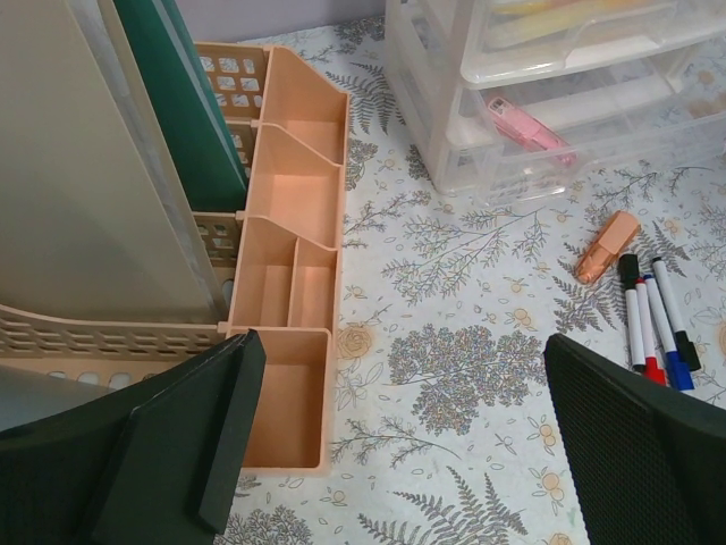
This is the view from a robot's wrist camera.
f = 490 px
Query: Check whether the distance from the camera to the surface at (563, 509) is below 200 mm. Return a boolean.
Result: false
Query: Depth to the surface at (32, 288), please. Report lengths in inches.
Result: 12.0
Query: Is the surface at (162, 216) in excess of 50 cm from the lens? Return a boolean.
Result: false
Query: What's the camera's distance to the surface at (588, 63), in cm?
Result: 33.7
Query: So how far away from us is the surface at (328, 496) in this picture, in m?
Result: 0.348
